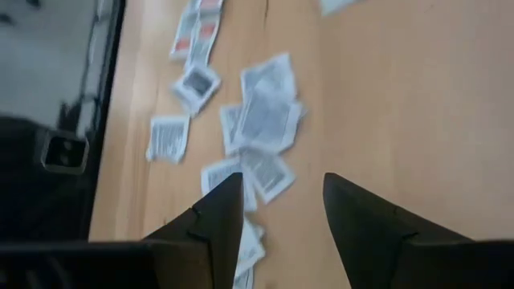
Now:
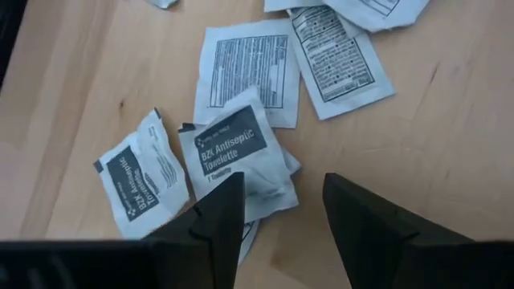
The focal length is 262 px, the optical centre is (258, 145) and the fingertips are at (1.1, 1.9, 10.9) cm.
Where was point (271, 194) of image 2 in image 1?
[254, 250]
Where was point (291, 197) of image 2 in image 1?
[262, 251]
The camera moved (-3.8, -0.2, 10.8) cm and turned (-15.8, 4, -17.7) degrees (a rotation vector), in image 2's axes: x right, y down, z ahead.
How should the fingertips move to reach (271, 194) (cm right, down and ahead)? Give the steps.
Match in image 1: (254, 250)
Lens distortion: small
With the camera's turn undone = (254, 250) rotated by (15.8, -4, 17.7) degrees = (217, 166)
Parallax in x = 217 - 271 = -54 px
Pixels from centre = 217 - 258 = -41 px
Depth = (focal length × move right - pixels from centre × move ahead) / parallax = (262 × (-3.8) - (-41) × 10.8) / (-54) = (-995.6 - (-442.8)) / (-54) = -552.8 / (-54) = 10.2 cm
Right of the camera = (x - centre x) × depth / focal length = (271 - 258) × 10.2 / 262 = 0.5 cm
Down from the camera = (y - centre y) × depth / focal length = (194 - 145) × 10.2 / 262 = 1.9 cm
From the fingertips = (right, down, depth) - fingertips = (0.5, 1.9, 10.2) - (1.1, 1.9, 10.9) = (-0.6, 0.0, -0.7) cm
Between the fingers? yes
